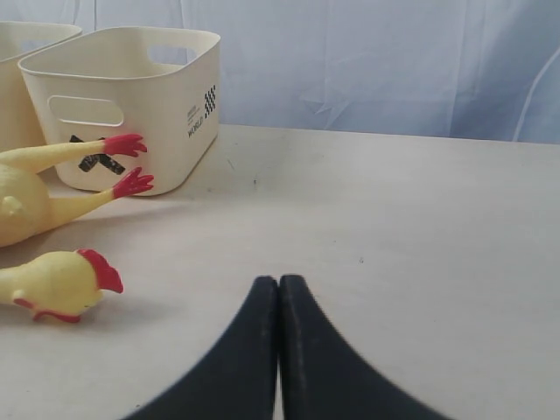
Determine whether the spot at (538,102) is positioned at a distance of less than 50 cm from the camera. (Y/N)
N

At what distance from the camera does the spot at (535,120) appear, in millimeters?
687 mm

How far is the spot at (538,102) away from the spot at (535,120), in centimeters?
2.8 cm

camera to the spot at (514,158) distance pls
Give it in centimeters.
59.6 cm

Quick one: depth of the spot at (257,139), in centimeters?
63.6 cm

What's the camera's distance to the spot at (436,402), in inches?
11.3 in

